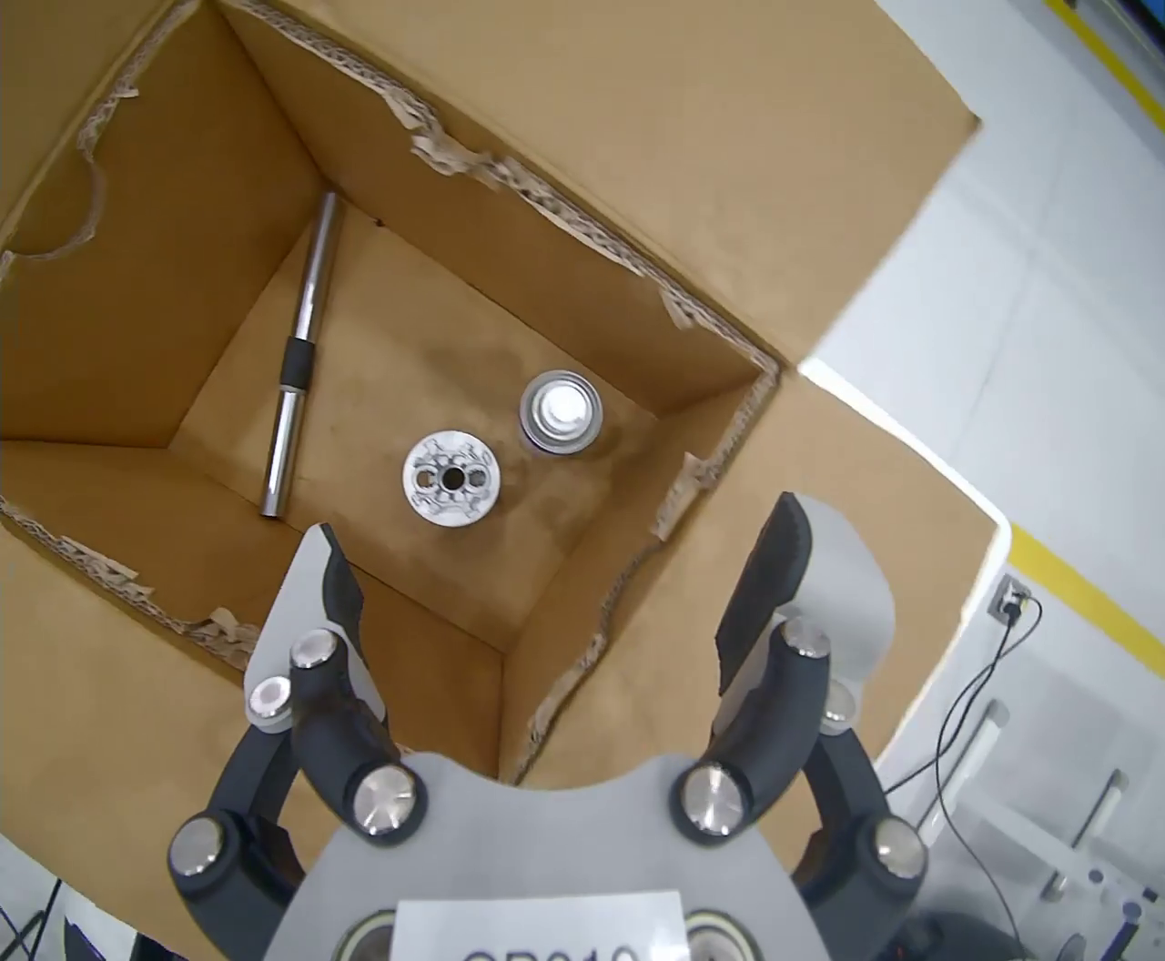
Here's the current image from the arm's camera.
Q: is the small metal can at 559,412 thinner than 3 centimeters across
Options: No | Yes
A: No
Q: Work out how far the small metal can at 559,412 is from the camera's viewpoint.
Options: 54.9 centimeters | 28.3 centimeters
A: 28.3 centimeters
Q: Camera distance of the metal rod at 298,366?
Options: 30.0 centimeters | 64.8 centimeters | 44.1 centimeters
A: 30.0 centimeters
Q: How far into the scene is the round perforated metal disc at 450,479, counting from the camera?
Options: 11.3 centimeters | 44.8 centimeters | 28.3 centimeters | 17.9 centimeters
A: 28.3 centimeters
